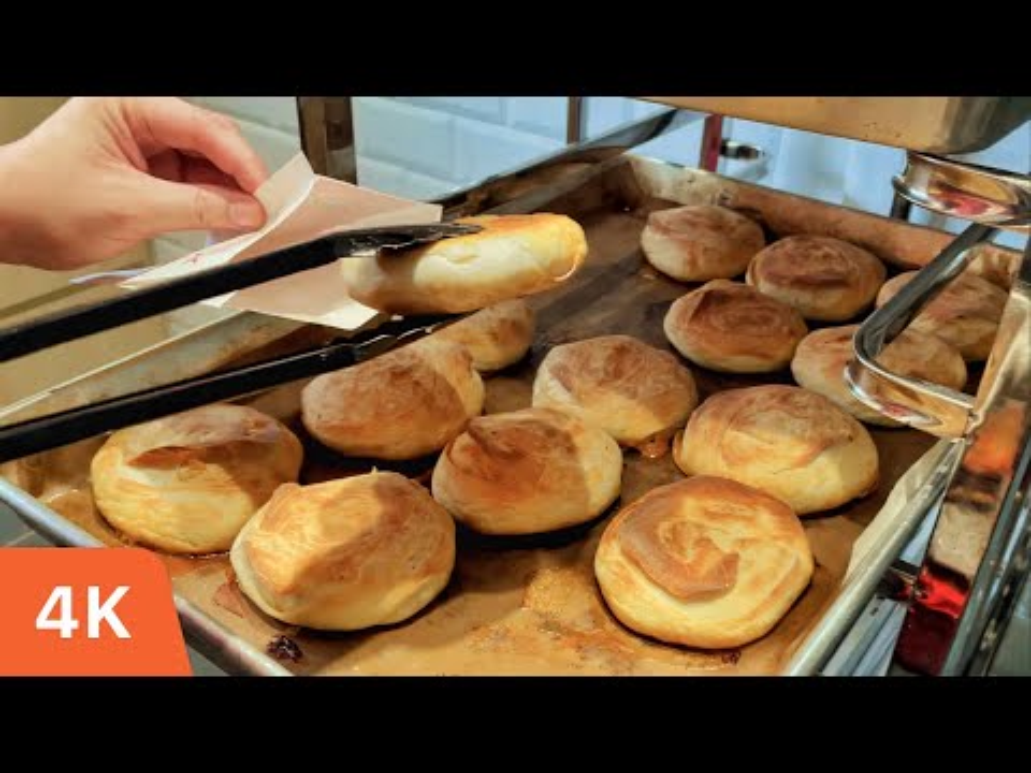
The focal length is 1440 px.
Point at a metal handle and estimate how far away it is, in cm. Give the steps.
Location: (892, 323)
Edges: (898, 419), (969, 226)
Size in pixels = √((969 - 898)² + (419 - 226)²) = 206 px
Physical size ≈ 8.8 cm
Distance = focal length × physical size / size in pixels = 1440 × 8.8 / 206 = 61.5 cm
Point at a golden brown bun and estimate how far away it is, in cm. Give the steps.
Location: (471, 267)
Edges: (349, 290), (585, 241)
Size in pixels = √((585 - 349)² + (290 - 241)²) = 241 px
Physical size ≈ 10.7 cm
Distance = focal length × physical size / size in pixels = 1440 × 10.7 / 241 = 63.9 cm
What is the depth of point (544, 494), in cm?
76.6
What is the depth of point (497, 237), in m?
0.64
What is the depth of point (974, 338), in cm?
89.2
